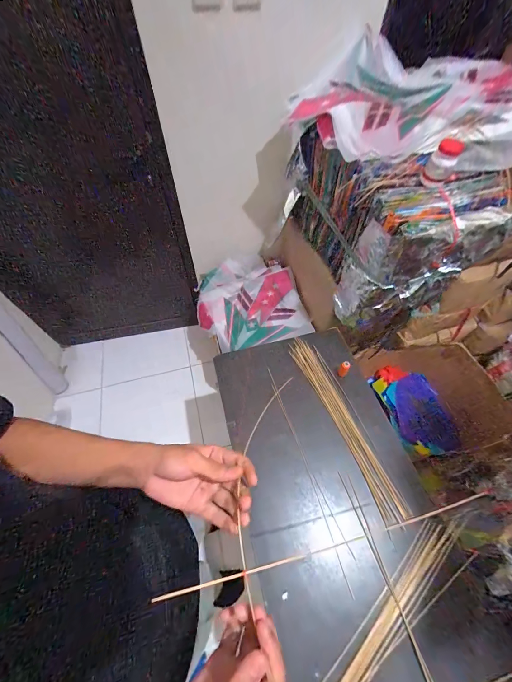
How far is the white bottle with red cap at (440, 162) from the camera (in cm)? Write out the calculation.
Endpoints: (457, 139), (429, 186)
Actual span ≈ 13.3 cm
Span in the image = √((457 - 429)² + (186 - 139)²) = 55 px
Focal length ≈ 270 px
Distance from the camera = focal length · actual span / span in the image = 270 · 13.3 / 55 = 65.3 cm
